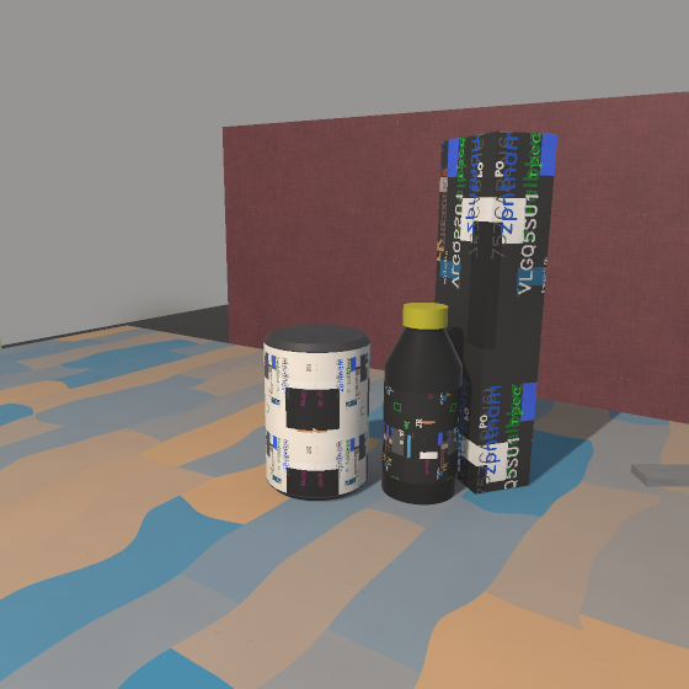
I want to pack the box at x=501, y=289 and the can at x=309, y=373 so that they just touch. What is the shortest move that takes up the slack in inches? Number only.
2.4

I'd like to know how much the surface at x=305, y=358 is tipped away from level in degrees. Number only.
90

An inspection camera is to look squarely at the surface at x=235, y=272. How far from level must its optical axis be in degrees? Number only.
0

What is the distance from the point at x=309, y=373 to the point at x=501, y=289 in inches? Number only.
5.4

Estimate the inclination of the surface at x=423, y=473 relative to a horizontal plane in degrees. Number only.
90

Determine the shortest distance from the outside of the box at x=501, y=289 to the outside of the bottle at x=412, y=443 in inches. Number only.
0.2

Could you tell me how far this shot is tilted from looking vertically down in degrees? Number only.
77

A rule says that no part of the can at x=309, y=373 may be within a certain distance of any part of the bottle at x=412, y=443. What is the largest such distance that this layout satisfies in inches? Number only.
0.4

